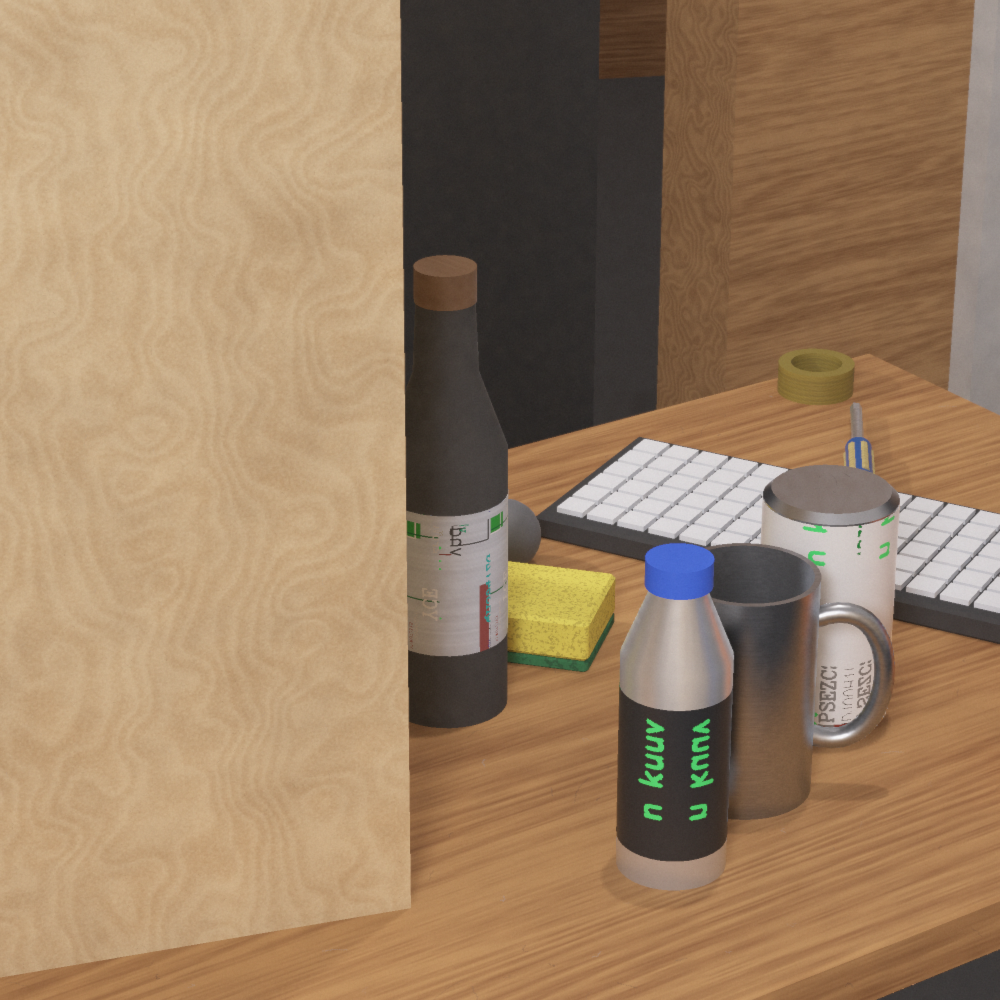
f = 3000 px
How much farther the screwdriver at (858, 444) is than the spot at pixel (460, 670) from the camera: twenty-nine centimetres.
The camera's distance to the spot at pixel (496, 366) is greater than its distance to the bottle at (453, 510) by seventy-five centimetres.
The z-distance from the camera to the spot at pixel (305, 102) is one hundred seventeen centimetres.
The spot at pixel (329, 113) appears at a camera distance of one hundred seventeen centimetres.
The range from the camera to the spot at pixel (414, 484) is one hundred forty-three centimetres.
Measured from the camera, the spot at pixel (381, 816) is one hundred thirty-one centimetres away.
